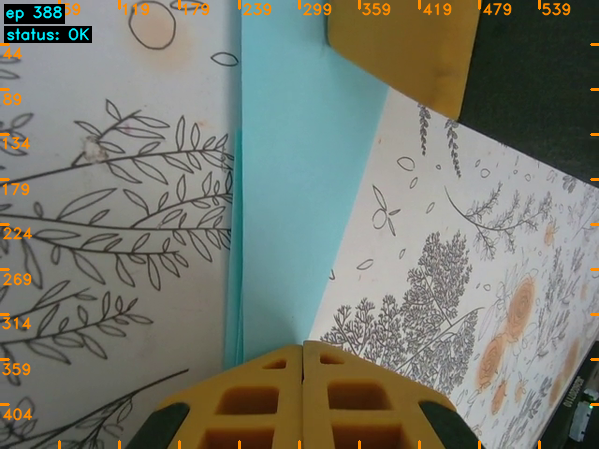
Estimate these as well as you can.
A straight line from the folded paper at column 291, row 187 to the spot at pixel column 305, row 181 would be 0.5 centimeters long.
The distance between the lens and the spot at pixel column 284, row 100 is 8.5 centimeters.
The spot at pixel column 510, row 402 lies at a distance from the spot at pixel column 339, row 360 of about 22.5 centimeters.
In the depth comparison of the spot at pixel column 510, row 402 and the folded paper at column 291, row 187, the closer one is the folded paper at column 291, row 187.
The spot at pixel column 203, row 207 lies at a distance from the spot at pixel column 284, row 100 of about 3.1 centimeters.
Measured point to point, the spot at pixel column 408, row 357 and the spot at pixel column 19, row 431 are 12.3 centimeters apart.
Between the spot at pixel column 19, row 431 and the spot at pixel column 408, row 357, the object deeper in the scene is the spot at pixel column 408, row 357.
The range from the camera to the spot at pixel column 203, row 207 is 7.7 centimeters.
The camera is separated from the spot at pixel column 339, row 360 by 8.1 centimeters.
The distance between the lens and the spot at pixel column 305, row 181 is 9.3 centimeters.
